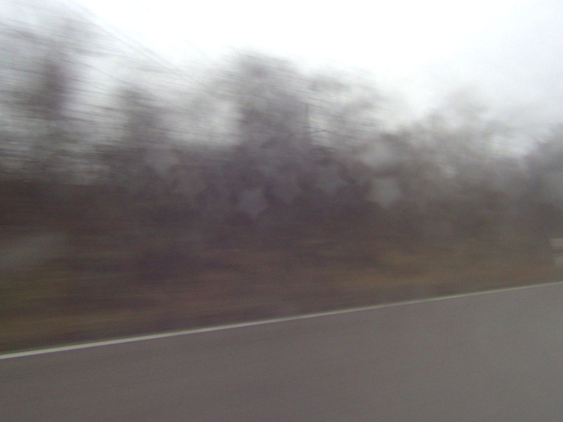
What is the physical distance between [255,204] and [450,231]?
294 inches

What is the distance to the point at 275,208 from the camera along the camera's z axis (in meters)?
11.9

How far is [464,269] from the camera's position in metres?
12.1

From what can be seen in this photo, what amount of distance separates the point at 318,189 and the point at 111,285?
23.1 ft

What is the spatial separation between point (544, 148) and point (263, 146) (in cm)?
1586

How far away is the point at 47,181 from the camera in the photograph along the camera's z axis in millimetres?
8788

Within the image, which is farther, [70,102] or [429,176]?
[429,176]

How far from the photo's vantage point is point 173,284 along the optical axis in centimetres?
842

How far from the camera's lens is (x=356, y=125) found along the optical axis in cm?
1347

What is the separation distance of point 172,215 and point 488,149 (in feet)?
46.0

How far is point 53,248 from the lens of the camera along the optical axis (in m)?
7.96

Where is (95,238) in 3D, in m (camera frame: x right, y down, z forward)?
(-3.86, 0.55, 8.61)

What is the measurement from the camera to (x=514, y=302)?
7.67m

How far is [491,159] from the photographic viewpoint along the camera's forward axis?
1905 centimetres

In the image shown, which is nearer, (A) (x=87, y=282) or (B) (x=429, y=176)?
(A) (x=87, y=282)

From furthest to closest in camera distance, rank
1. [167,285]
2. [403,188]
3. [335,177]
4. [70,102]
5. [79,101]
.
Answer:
[403,188], [335,177], [79,101], [70,102], [167,285]

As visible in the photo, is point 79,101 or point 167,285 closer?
point 167,285

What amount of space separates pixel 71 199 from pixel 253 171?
15.4 feet

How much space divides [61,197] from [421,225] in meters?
11.1

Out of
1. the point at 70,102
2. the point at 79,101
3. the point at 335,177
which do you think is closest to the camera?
the point at 70,102

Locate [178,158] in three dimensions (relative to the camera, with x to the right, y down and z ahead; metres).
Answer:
(-2.54, -1.24, 10.29)

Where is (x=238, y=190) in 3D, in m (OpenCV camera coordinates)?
(-1.16, -0.54, 11.38)

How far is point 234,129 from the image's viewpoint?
11.6 m
